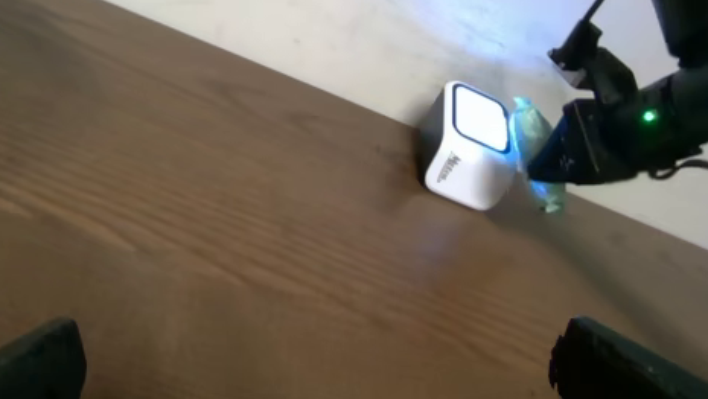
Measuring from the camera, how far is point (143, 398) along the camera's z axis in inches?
9.26

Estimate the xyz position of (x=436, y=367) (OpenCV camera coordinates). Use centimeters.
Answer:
(5.4, 11.3, 34.3)

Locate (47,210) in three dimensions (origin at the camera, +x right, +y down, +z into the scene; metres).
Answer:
(-0.187, 0.007, 0.289)

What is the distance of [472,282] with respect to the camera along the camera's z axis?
0.441 m

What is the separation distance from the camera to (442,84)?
0.624 meters

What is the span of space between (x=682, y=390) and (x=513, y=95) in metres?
0.610

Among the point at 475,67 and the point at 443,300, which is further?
the point at 475,67

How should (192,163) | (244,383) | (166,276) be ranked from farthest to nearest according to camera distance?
1. (192,163)
2. (166,276)
3. (244,383)

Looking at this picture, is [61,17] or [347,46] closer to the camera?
[61,17]

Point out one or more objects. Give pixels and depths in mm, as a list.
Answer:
- small white cube-shaped scanner (465, 156): 508 mm

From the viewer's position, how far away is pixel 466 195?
53.4cm

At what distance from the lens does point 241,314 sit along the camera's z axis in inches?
11.83

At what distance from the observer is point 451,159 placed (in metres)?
0.510

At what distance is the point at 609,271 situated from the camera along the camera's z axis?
1.909ft

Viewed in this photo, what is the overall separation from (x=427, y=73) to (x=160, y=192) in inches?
15.11

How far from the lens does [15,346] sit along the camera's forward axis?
0.249 ft

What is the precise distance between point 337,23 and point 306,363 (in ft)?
1.343

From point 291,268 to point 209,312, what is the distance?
7.5 cm
